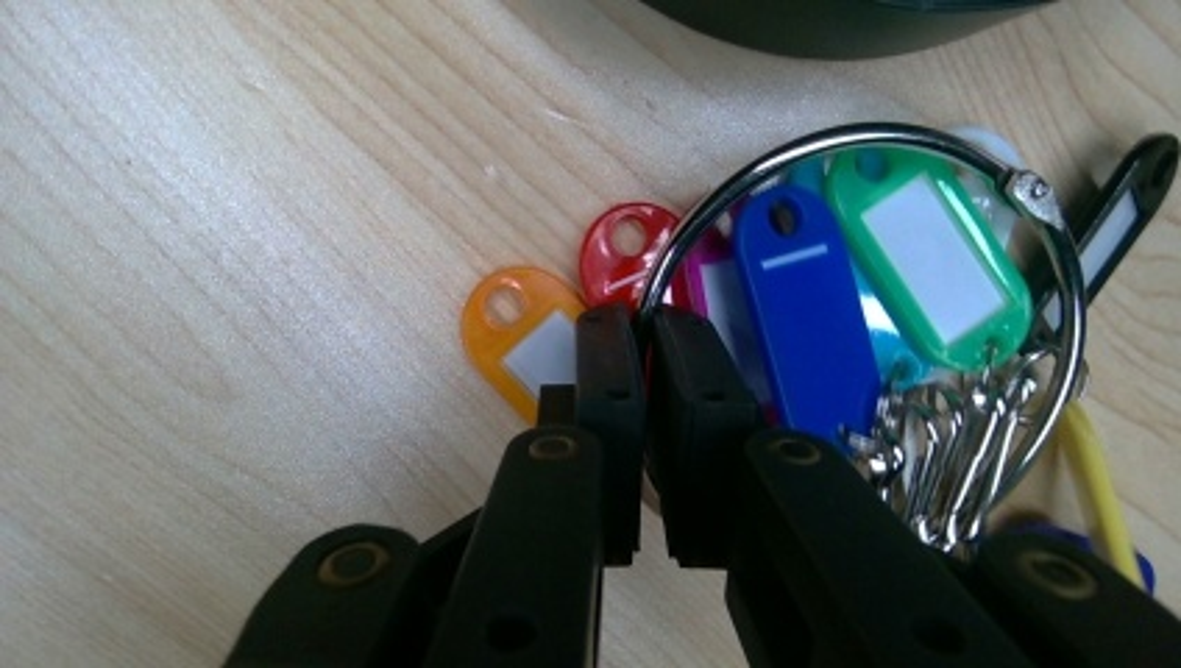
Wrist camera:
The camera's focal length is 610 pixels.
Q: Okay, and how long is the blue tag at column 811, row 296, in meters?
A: ~0.045 m
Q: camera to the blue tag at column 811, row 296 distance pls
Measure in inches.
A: ~4.2 in
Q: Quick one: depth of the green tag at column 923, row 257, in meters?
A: ~0.117 m
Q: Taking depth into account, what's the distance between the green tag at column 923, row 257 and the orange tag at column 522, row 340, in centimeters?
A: ~7.9 cm
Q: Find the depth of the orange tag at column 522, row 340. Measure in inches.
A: ~4.4 in
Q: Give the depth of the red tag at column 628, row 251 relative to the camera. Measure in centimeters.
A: ~11.1 cm
